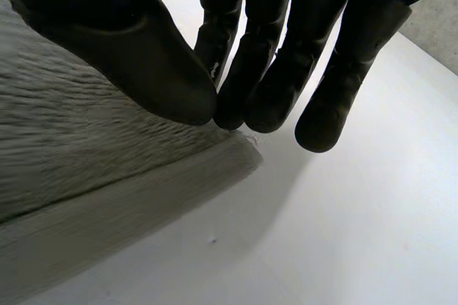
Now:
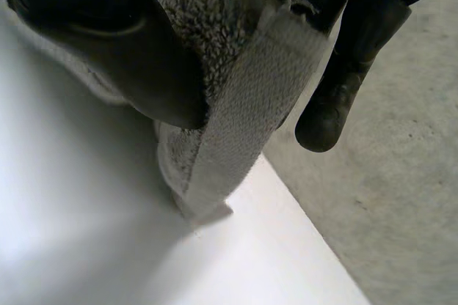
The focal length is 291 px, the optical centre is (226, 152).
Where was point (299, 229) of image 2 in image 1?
out of view
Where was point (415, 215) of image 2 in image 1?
out of view
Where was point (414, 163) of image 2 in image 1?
out of view
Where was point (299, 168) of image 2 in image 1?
[436, 15]
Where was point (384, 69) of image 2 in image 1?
out of view
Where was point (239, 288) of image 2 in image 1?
[441, 157]
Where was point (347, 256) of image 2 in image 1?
out of view
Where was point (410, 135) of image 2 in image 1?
out of view
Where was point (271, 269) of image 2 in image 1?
out of view
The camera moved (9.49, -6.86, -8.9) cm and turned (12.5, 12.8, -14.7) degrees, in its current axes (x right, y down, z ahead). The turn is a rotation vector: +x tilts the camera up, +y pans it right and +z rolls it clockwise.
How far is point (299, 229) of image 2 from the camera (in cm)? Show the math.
In image 1: out of view, so can't triangulate
Estimated depth ≈ 57.8 cm
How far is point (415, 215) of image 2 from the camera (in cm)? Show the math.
In image 1: out of view, so can't triangulate
Estimated depth ≈ 54.8 cm
